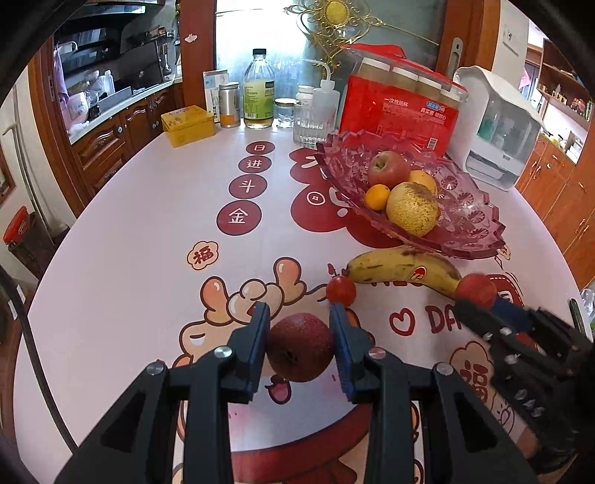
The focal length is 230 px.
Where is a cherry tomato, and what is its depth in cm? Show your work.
Position in the image: (341, 288)
Opposite edges: (327, 285), (356, 295)
Size in pixels = √((356 − 327)² + (295 − 285)²) = 31 px
True size ≈ 2.7 cm
Distance from the camera = focal length × true size / size in pixels = 230 × 2.7 / 31 = 20.0 cm
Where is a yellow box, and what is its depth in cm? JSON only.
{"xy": [186, 125], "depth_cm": 38.8}
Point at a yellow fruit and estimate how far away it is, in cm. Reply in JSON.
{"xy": [412, 207], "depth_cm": 22.1}
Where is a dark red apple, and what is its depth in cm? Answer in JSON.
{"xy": [300, 352], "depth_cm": 9.4}
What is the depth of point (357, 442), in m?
0.126
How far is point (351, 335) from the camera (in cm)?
9.1
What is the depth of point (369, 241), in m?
0.261
